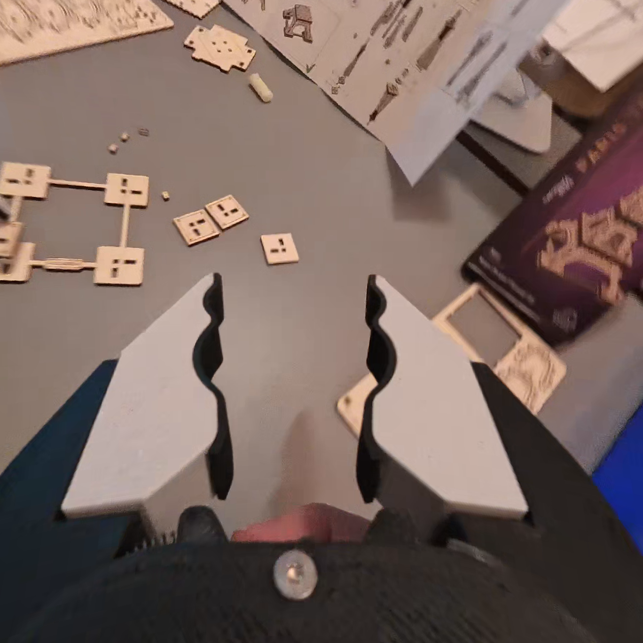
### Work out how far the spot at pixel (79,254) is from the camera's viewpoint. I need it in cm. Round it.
It's roughly 21 centimetres from the lens.

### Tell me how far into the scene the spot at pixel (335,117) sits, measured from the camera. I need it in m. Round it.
Roughly 0.34 metres from the viewpoint.

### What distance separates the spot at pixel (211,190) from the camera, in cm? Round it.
26 centimetres, roughly.

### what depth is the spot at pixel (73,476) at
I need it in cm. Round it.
It's 6 centimetres away.

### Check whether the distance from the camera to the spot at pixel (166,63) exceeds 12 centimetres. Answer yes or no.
yes

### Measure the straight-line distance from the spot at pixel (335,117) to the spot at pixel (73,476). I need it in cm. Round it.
Around 36 centimetres.

